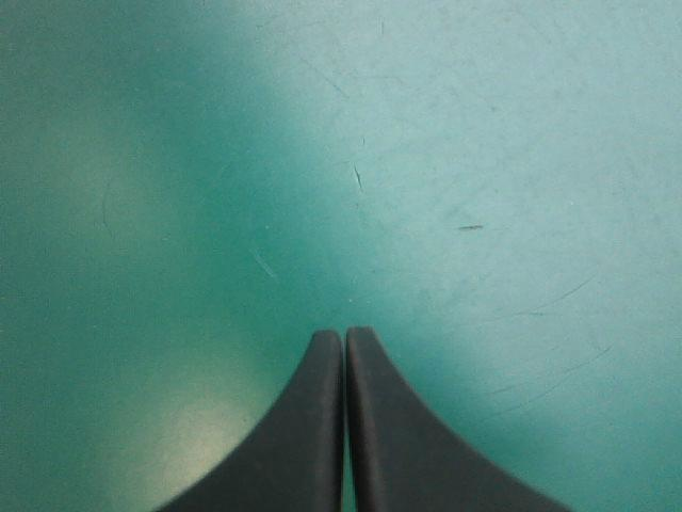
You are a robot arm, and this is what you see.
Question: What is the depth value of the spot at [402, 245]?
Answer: 20.0 centimeters

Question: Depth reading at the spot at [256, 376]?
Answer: 19.7 centimeters

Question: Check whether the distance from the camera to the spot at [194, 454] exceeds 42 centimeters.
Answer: no

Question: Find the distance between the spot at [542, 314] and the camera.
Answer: 18.9 centimeters

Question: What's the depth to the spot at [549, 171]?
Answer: 19.9 centimeters

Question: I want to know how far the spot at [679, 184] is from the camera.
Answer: 19.3 centimeters

